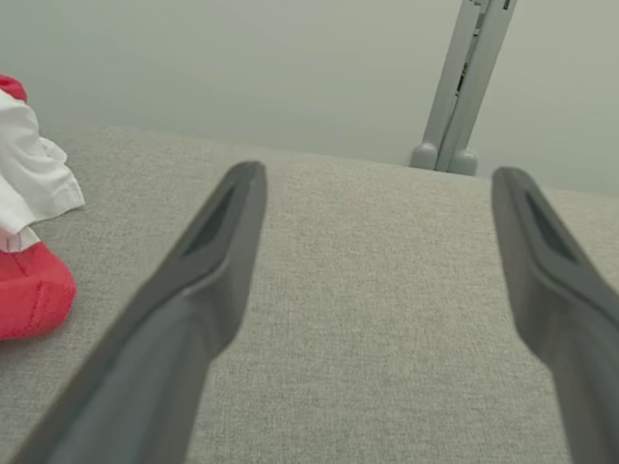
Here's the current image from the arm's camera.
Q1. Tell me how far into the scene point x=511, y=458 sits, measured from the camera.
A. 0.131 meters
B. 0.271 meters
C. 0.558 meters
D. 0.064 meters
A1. B.

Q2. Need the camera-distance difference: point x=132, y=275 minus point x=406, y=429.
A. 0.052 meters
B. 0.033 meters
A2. A.

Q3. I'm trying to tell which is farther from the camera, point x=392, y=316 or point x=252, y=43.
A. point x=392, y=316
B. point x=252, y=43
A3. B.

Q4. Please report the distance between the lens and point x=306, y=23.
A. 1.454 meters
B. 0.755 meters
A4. B.

